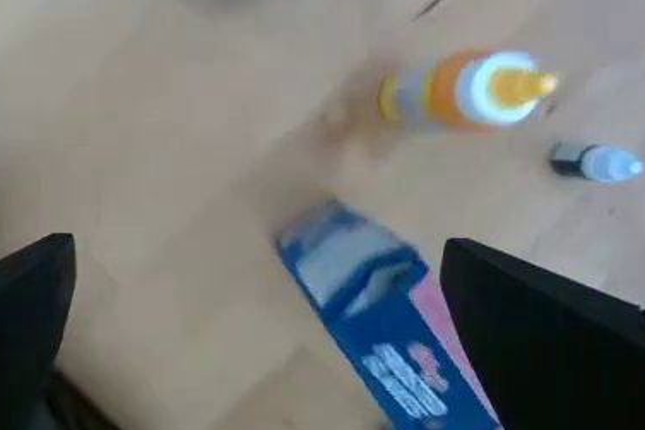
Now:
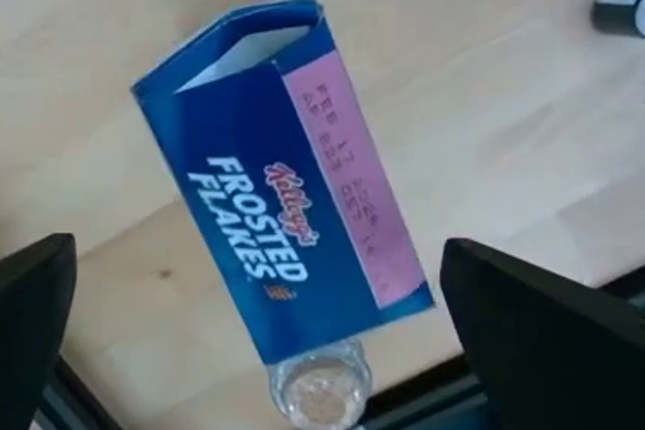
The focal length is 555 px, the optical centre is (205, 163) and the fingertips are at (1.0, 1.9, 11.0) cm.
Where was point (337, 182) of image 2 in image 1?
[451, 348]
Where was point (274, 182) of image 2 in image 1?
[415, 355]
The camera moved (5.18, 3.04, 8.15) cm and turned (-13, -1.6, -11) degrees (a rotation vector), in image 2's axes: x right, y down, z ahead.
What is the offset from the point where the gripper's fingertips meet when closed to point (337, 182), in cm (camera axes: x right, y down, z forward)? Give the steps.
In image 1: (451, 348)
Lens distortion: small
With the camera's turn undone = (451, 348) rotated by (13, 1.6, 11) degrees = (429, 260)
Shift in x = 429 - 337 = 92 px
Pixels from centre = 429 - 205 = 224 px
Depth = (focal length * move right - pixels from centre * move ahead) / shift = (555 * 5.18 - 224 * 8.15) / 92 = (2874.9 - 1825.6) / 92 = 1049.3 / 92 = 11.4 cm
Right of the camera = (x - centre x) * depth / focal length = (337 - 205) * 11.4 / 555 = 2.7 cm
Down from the camera = (y - centre y) * depth / focal length = (182 - 163) * 11.4 / 555 = 0.4 cm
Offset = (right, down, depth) - fingertips = (2.7, 0.4, 11.4) - (1.0, 1.9, 11.0) = (1.7, -1.5, 0.4) cm
Between the fingers? maybe
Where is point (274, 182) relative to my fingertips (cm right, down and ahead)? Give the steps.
In image 1: (415, 355)
Lens distortion: small
With the camera's turn undone = (415, 355) rotated by (13, 1.6, 11) degrees = (393, 260)
Shift in x = 393 - 274 = 119 px
Pixels from centre = 393 - 205 = 188 px
Depth = (focal length * move right - pixels from centre * move ahead) / shift = (555 * 5.18 - 188 * 8.15) / 119 = (2874.9 - 1532.2) / 119 = 1342.7 / 119 = 11.3 cm
Right of the camera = (x - centre x) * depth / focal length = (274 - 205) * 11.3 / 555 = 1.4 cm
Down from the camera = (y - centre y) * depth / focal length = (182 - 163) * 11.3 / 555 = 0.4 cm
Offset = (right, down, depth) - fingertips = (1.4, 0.4, 11.3) - (1.0, 1.9, 11.0) = (0.4, -1.5, 0.3) cm
Between the fingers? maybe
